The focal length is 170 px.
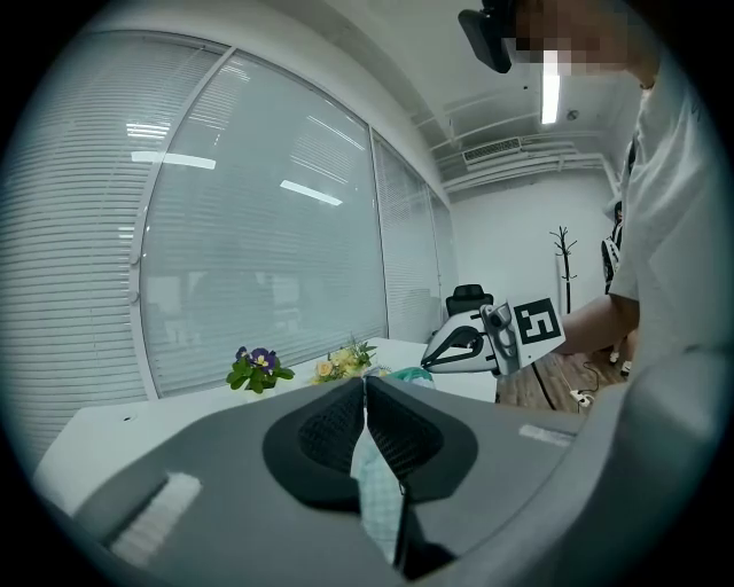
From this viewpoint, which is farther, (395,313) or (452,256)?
(452,256)

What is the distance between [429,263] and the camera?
5.437ft

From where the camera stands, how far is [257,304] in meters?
0.517

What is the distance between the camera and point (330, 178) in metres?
0.767

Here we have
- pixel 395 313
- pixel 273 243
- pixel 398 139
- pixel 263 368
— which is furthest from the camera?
pixel 398 139

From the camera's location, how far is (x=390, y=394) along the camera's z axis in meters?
0.082

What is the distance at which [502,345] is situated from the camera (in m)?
0.192

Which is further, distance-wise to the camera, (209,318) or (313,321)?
(313,321)

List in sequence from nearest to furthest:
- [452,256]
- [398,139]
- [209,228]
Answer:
[209,228] < [398,139] < [452,256]

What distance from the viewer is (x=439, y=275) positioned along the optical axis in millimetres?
1881

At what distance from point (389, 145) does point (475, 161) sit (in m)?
1.624

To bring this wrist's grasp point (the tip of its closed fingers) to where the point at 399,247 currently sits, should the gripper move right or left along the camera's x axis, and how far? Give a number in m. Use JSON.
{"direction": "right", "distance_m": 0.233}

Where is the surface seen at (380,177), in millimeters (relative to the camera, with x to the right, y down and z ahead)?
(99, -827, 1104)

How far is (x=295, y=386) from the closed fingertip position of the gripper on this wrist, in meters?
0.428

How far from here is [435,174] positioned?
2.229m

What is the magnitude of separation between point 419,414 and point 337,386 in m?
0.050

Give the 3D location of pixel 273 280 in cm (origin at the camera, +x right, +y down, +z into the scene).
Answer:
(-32.4, -4.2, 56.2)

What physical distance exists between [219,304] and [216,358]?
0.536 ft

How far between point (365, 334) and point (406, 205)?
113.8 centimetres

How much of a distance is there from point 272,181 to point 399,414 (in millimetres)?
776

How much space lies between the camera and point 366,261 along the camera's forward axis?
0.941 meters

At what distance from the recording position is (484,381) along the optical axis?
0.370 metres

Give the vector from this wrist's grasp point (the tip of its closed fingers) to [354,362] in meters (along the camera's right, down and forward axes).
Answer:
(-0.036, 0.125, 0.306)

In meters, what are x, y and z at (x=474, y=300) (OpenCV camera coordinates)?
(1.148, 0.093, 1.666)

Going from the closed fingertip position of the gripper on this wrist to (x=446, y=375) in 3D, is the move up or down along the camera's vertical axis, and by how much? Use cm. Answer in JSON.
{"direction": "down", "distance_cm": 18.3}

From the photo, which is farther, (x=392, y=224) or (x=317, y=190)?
(x=392, y=224)

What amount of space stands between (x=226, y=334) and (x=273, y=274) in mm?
250
